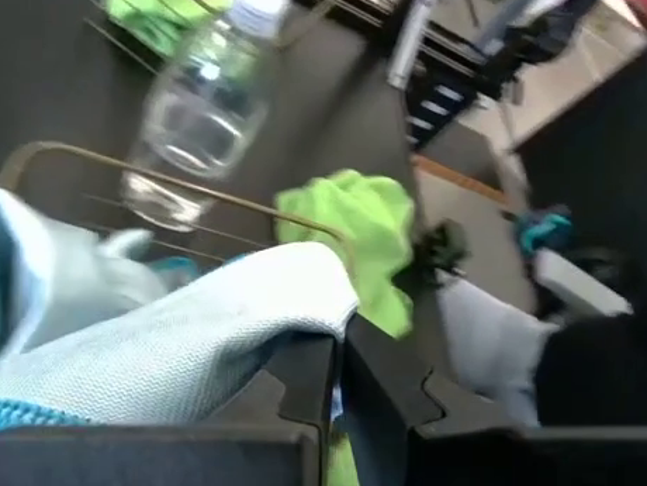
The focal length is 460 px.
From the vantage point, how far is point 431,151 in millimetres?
2402

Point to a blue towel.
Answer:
(142, 324)

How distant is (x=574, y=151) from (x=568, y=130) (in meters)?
0.145

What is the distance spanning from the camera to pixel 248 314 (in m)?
0.092

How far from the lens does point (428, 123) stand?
0.947 m

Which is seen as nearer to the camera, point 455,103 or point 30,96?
point 30,96

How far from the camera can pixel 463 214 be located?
88.76 inches

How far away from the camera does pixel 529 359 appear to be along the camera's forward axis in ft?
2.683

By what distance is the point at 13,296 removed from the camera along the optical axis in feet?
0.648

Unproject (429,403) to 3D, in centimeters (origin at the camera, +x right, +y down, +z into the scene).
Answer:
(1.5, 2.2, 6.4)

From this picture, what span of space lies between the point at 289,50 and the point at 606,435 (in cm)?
66.6

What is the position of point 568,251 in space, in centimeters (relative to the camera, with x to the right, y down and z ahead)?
(114.0, 4.1, 219.1)

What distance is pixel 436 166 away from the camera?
7.703 feet

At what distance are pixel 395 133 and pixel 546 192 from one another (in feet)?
7.186

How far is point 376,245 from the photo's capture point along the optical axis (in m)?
0.462

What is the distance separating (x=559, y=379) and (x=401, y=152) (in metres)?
0.461

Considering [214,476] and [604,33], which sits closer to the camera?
[214,476]

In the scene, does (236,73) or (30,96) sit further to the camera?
(30,96)
